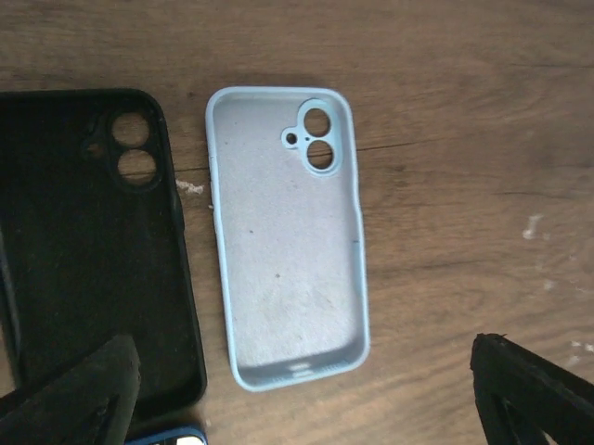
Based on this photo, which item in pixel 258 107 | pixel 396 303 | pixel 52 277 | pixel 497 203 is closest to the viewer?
pixel 52 277

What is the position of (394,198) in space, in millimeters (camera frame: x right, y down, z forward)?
(57, -16, 219)

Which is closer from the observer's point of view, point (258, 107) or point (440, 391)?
point (258, 107)

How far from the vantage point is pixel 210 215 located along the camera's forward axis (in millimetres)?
183

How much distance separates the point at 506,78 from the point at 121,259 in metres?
0.263

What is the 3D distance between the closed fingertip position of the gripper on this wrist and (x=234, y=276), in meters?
0.096

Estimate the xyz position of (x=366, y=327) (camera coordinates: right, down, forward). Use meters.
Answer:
(0.036, 0.057, 0.201)

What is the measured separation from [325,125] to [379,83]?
44 millimetres

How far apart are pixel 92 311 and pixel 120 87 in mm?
104

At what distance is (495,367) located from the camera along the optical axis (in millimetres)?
82

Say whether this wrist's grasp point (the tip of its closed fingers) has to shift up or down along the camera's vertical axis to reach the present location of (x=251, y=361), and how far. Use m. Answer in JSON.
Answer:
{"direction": "down", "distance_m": 0.036}

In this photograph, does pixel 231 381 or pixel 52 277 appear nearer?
pixel 52 277

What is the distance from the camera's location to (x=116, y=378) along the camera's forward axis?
0.084 m

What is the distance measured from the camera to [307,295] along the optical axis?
0.198m

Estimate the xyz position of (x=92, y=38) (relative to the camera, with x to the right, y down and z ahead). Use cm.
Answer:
(-9.5, -8.5, 16.3)

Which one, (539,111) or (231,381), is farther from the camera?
(539,111)

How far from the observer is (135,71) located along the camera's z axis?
170 mm

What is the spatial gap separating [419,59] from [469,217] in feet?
0.345

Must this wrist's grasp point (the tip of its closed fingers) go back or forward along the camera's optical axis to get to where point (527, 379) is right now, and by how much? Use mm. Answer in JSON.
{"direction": "back", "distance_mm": 25}

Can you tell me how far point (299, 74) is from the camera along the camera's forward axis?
19.7cm

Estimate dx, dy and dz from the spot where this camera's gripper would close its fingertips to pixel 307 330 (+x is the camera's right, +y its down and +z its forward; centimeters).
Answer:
(0.3, 2.3, 10.3)

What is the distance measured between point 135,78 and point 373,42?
0.133 meters

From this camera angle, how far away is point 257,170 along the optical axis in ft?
0.614

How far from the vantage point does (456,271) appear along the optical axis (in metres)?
0.236

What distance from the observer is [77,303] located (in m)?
0.161

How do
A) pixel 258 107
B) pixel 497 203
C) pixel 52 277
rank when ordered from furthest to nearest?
pixel 497 203 → pixel 258 107 → pixel 52 277

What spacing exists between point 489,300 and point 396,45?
17.7 centimetres
